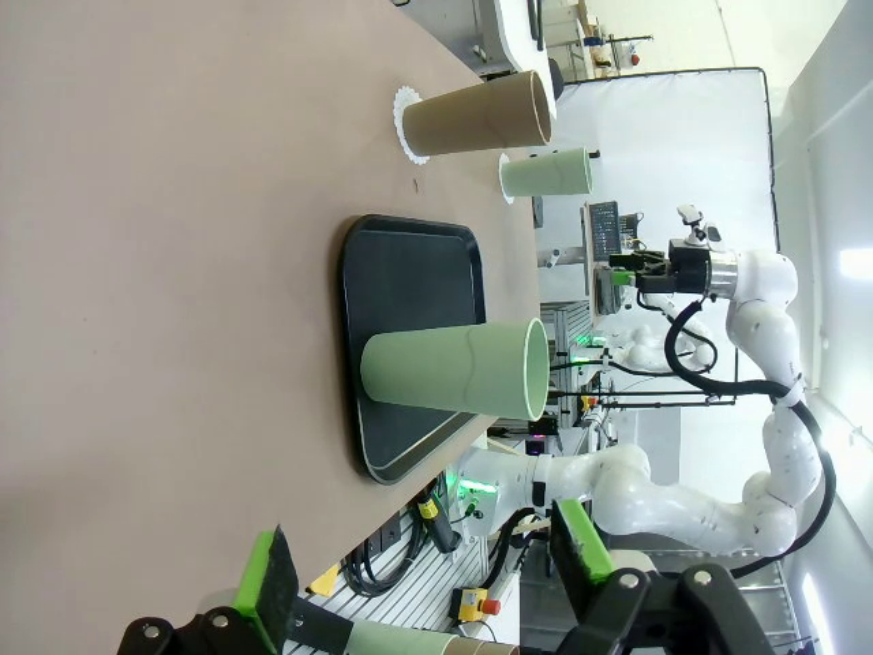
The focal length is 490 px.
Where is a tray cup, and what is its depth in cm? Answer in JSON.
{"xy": [457, 370], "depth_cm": 40.3}
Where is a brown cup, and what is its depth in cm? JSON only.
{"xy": [484, 115], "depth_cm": 48.8}
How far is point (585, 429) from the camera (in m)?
2.21
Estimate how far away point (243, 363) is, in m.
0.33
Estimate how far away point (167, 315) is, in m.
0.27
